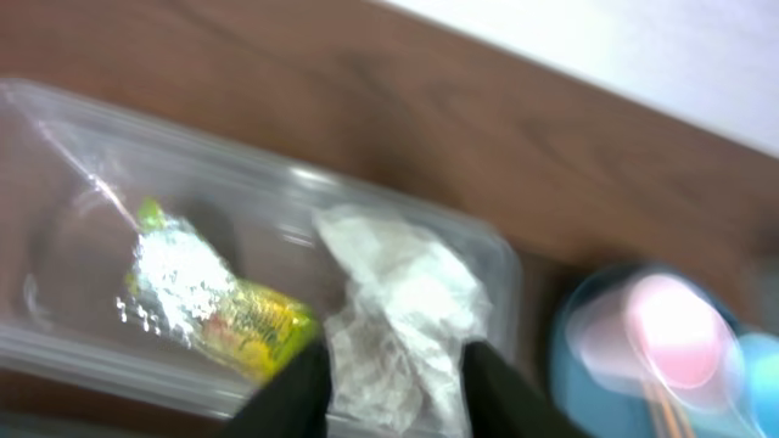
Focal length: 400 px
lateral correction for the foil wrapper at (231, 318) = left
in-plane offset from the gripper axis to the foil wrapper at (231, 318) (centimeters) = left: 11.5; down: 11.6
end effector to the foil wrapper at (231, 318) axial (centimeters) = 15.2
